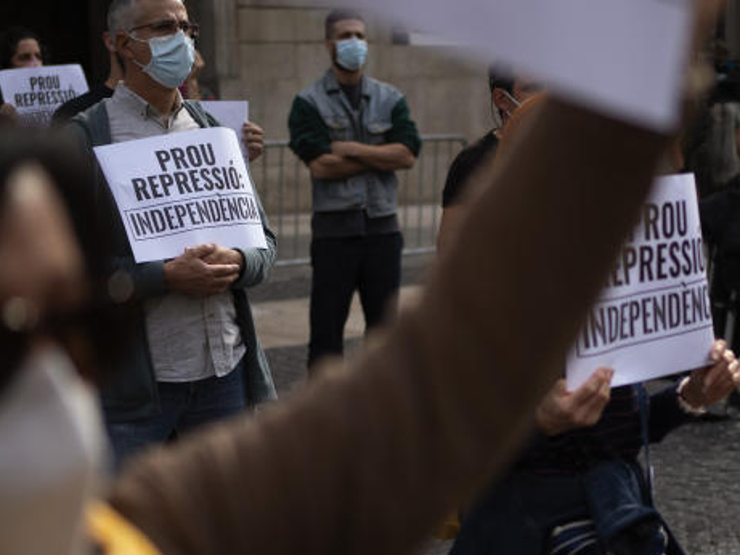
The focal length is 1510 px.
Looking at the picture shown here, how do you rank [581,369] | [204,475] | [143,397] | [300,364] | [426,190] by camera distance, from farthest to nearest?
[426,190] > [300,364] > [143,397] > [581,369] > [204,475]

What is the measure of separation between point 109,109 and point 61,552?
3.21m

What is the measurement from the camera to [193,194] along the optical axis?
4041mm

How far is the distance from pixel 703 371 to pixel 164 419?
4.91 ft

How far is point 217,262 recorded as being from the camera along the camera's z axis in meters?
3.99

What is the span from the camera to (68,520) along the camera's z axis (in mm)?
1094

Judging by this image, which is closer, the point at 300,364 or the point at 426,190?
the point at 300,364

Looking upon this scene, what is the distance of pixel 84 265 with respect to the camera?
1146 millimetres

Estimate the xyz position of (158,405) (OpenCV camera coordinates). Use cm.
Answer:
(-56, 34, 396)

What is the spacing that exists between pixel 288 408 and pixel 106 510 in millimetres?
221

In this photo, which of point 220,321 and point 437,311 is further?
point 220,321

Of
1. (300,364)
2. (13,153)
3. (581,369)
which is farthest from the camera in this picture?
(300,364)

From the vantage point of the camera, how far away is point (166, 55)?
4130mm

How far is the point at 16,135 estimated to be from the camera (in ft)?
3.68

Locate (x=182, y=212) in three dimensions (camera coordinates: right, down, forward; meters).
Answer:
(-0.50, -0.17, 4.01)

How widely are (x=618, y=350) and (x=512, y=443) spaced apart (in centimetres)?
156

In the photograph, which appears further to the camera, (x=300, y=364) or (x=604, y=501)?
(x=300, y=364)

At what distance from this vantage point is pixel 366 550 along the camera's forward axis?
54.0 inches

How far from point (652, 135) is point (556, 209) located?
0.11m

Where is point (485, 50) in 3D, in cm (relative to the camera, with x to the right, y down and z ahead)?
(8, -15, 102)

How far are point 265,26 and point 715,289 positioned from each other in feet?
29.5

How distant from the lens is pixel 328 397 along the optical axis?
4.63 ft

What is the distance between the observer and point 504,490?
2.99m
